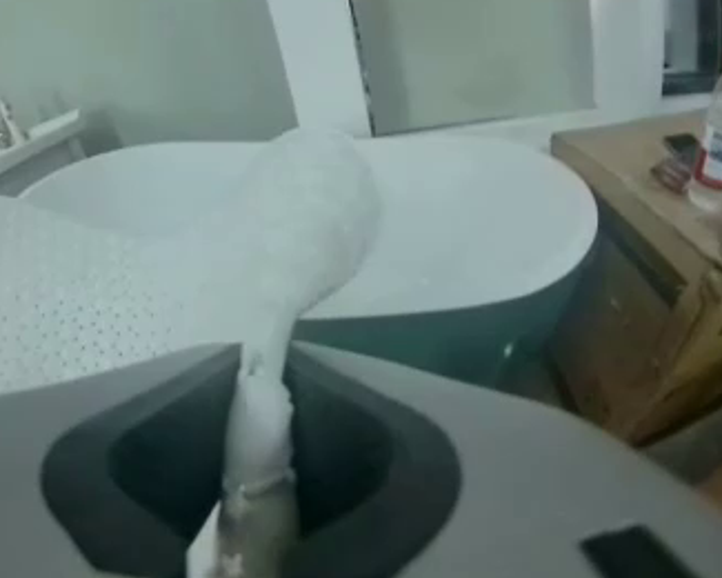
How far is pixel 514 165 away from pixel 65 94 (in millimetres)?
1665

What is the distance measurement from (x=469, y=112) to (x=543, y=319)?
31.85 inches

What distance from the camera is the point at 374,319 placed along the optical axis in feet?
1.401

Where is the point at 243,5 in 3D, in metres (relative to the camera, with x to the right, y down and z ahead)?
(-0.319, -0.858, 0.736)

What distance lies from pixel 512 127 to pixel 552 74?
23.1 centimetres

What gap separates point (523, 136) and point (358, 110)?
1.780 ft

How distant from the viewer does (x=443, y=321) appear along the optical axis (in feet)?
1.456

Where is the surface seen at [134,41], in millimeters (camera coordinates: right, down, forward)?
(-772, -847, 768)

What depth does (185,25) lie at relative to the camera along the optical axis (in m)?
0.757

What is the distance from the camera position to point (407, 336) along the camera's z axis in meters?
0.462

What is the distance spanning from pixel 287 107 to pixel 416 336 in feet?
2.924

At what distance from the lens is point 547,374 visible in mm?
866

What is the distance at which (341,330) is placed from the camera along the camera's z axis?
43.8 cm

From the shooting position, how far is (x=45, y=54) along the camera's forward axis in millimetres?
737

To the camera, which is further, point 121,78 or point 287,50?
point 121,78

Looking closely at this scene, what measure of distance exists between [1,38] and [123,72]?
0.786 metres

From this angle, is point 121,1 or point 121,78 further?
point 121,78

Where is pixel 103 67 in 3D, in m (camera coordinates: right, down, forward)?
(-0.958, -0.801, 0.821)

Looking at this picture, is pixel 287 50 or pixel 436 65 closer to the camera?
pixel 287 50

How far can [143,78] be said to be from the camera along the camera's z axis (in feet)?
2.863

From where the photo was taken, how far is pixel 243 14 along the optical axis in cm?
75.6
